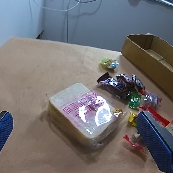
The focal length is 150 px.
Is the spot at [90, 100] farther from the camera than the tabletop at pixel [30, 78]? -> no
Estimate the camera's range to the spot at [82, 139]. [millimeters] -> ~200 millimeters
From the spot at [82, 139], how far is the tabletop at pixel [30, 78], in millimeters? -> ~184 millimeters
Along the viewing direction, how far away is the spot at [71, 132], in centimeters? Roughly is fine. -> ~21 centimeters
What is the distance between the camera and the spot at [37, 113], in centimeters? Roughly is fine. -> ~25 centimeters
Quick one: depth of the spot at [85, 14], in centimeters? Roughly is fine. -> ~75 centimeters
